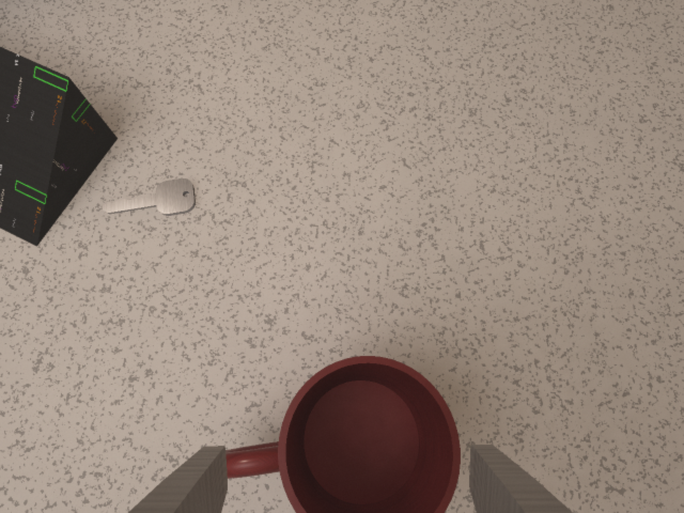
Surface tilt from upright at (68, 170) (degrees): 0 deg
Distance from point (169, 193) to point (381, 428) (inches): 7.2 inches
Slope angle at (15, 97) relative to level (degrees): 35 deg
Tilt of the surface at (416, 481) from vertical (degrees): 7 deg
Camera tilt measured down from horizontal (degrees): 71 deg
